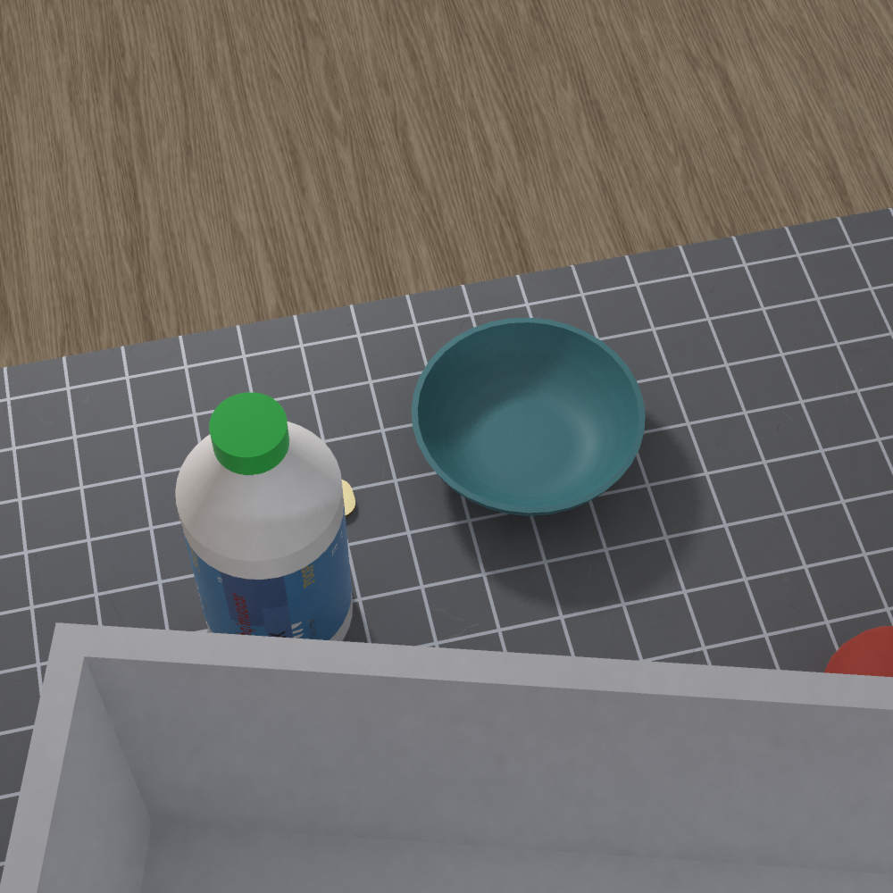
### From the camera, how far is the bowl @ [528, 416]? Use centimetres. Roughly is fine. Digits only.
84

### From the camera, how far is the bottle @ [266, 525]? Use centimetres. Roughly is fine. Digits only.
67

### From the camera, how far is the spot at [654, 417]? Use centimetres. Roughly is fine. Digits only.
84

### From the camera, how far is the spot at [685, 167]? Use centimetres. Roughly is fine. Digits only.
205

### From the camera, how far is the spot at [131, 812]? Use centimetres. Roughly is fine. Digits only.
68

